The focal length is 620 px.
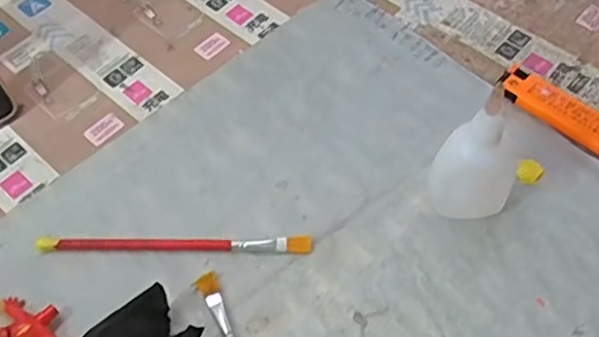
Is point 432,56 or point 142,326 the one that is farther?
point 432,56

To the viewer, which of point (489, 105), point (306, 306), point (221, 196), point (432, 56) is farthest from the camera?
point (432, 56)

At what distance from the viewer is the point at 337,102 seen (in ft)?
1.343

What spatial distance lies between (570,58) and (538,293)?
0.174m

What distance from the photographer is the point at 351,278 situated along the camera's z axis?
0.343 m

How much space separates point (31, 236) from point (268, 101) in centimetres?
16.5

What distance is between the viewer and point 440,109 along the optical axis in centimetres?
40.1

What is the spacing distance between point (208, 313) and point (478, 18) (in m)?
0.277

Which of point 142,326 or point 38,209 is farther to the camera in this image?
point 38,209

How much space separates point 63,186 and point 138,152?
49mm

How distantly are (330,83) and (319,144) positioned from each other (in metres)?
0.050

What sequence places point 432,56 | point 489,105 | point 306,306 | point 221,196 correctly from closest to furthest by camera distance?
point 489,105 → point 306,306 → point 221,196 → point 432,56

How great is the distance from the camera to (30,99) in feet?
1.396

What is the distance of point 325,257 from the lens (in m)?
0.350

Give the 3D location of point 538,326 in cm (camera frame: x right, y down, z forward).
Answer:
(12.4, 8.1, 32.2)

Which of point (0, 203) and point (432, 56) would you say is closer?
point (0, 203)

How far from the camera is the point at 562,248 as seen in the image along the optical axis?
13.55 inches

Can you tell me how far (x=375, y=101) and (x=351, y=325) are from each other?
0.151m

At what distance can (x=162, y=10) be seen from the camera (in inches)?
18.34

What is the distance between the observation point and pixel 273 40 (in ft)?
1.448

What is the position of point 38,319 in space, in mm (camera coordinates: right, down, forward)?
(-135, 78, 329)

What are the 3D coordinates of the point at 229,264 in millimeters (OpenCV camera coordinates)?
(-39, 53, 351)

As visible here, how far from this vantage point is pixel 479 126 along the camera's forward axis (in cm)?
30.2
